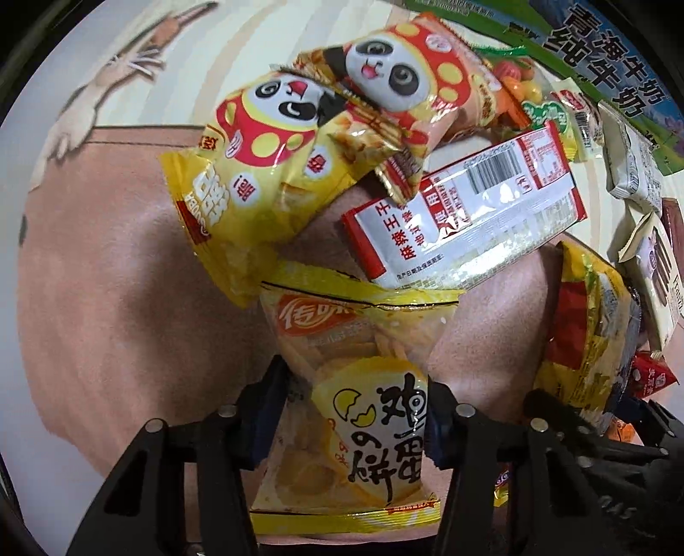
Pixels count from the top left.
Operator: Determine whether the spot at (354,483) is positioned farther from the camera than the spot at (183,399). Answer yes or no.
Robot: no
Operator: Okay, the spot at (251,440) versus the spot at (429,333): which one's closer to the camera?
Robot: the spot at (251,440)
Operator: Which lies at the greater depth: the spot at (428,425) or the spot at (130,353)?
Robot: the spot at (130,353)
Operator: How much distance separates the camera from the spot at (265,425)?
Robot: 78 millimetres
